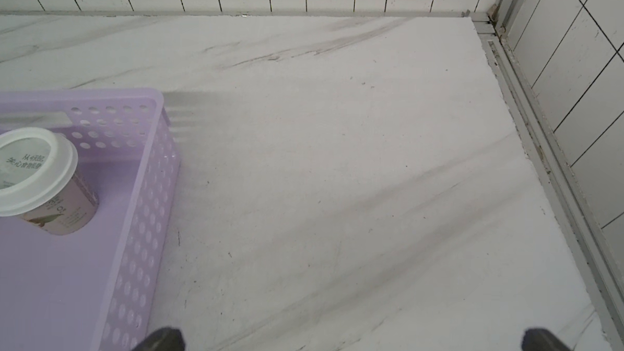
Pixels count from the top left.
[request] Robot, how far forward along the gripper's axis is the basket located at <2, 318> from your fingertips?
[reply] Roughly 13.0 centimeters.
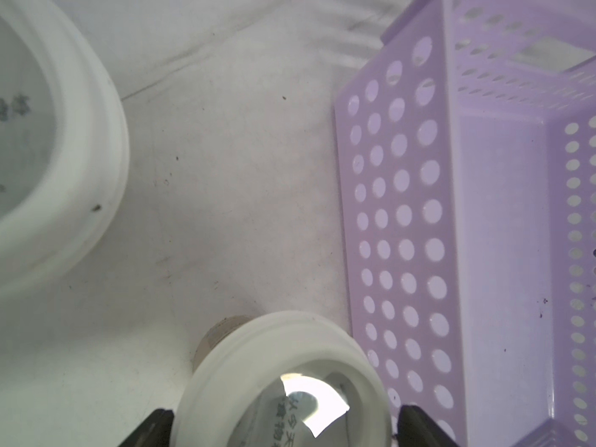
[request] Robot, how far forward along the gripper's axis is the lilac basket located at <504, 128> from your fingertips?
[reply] Roughly 19.6 centimeters.
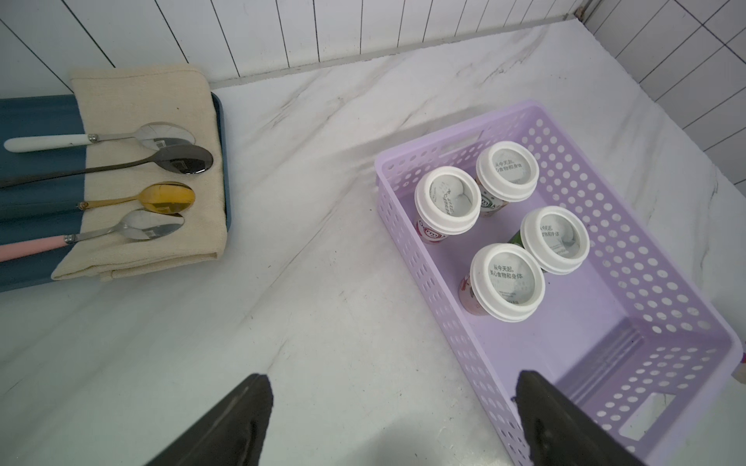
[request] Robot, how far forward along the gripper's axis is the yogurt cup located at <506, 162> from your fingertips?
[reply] Roughly 24.7 centimeters.
